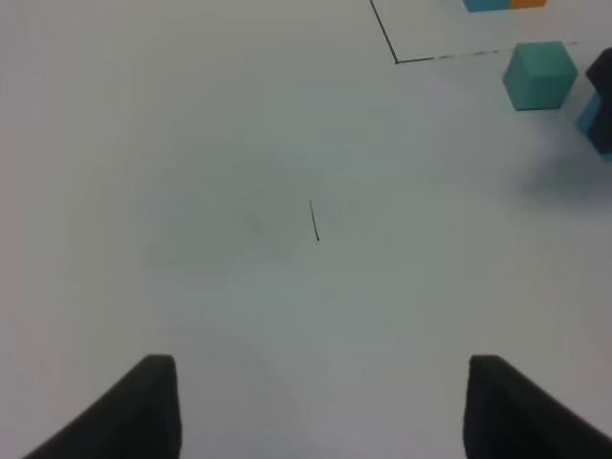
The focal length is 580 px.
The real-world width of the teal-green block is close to 0.06m.
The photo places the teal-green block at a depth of 0.44m.
